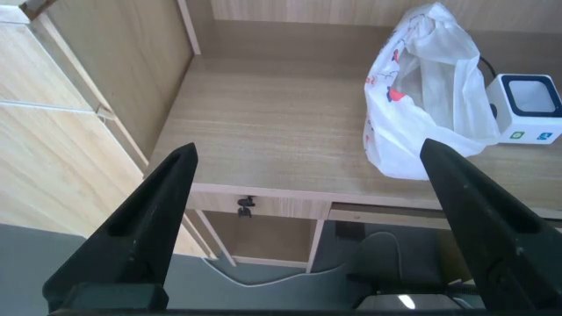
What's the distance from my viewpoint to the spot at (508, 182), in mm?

453 millimeters

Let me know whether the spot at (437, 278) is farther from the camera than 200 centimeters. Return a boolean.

false

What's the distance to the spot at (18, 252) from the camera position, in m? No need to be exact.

1.12 meters

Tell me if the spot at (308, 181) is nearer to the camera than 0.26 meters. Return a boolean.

false

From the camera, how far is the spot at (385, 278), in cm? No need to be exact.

102 centimeters

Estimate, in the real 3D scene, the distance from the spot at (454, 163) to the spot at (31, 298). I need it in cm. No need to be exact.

140 centimeters

